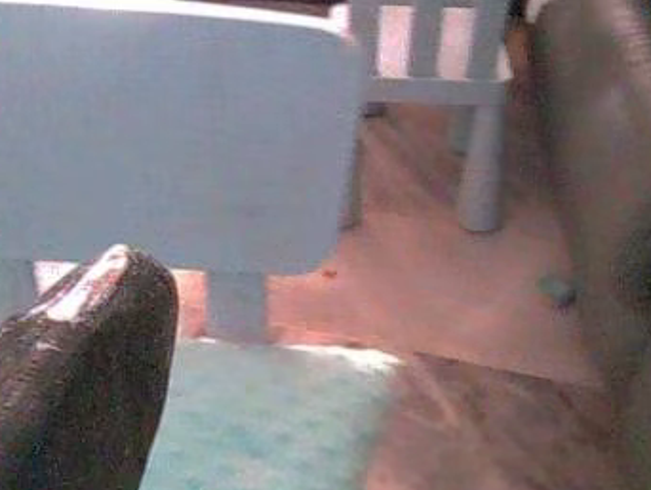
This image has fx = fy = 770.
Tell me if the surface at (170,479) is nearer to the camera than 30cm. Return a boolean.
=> False
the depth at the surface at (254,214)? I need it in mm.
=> About 582mm.
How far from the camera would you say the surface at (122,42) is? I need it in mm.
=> About 530mm.
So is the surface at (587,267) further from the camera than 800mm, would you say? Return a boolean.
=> True
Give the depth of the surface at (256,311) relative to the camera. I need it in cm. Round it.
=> About 62cm.
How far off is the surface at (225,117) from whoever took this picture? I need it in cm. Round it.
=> About 55cm.
